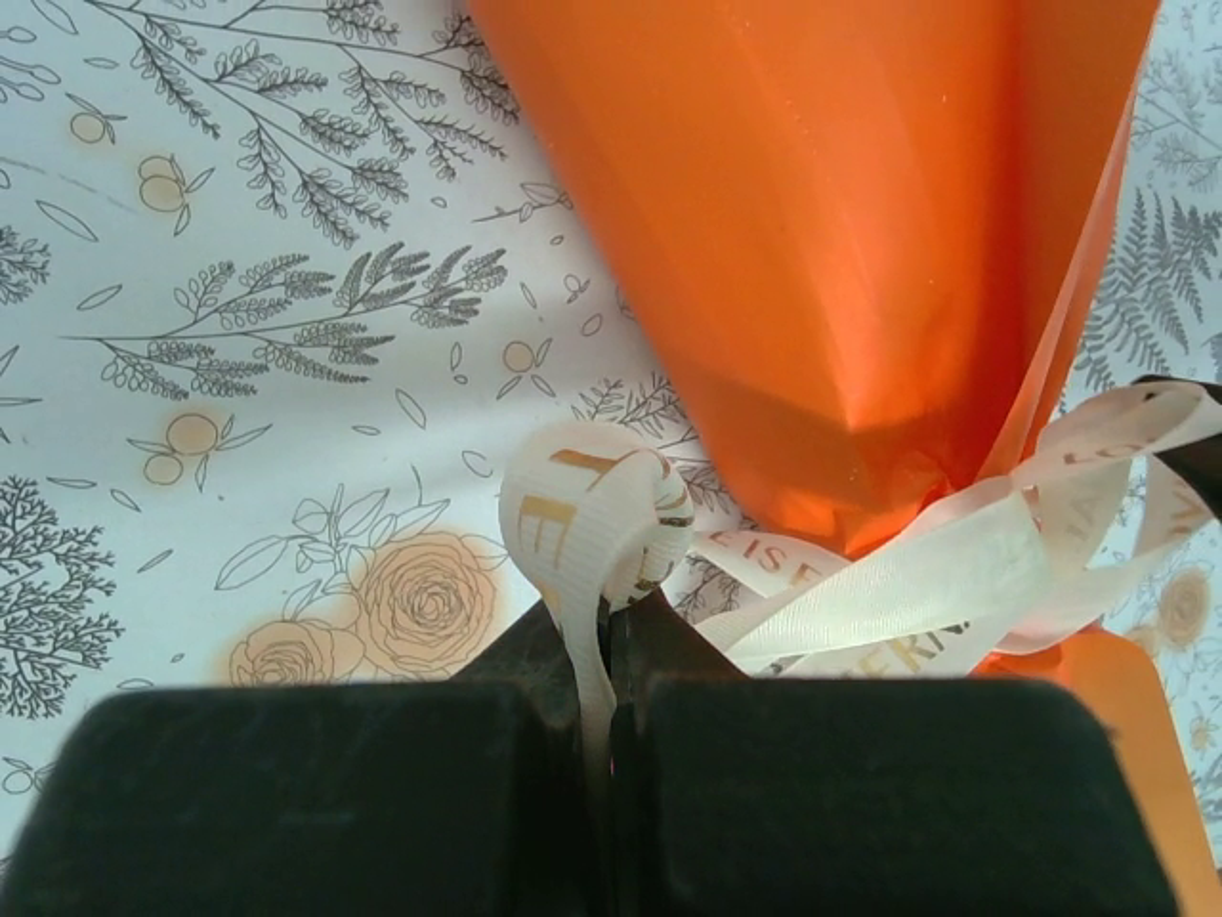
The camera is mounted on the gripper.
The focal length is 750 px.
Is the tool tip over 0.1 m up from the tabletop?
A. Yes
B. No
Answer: B. No
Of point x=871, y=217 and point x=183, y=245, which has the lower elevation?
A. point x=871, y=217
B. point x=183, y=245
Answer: B. point x=183, y=245
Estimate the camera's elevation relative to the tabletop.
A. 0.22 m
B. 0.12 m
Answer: A. 0.22 m
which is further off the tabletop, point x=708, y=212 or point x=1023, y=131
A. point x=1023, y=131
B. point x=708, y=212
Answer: A. point x=1023, y=131
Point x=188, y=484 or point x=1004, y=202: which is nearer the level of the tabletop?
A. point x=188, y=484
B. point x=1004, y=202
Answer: A. point x=188, y=484
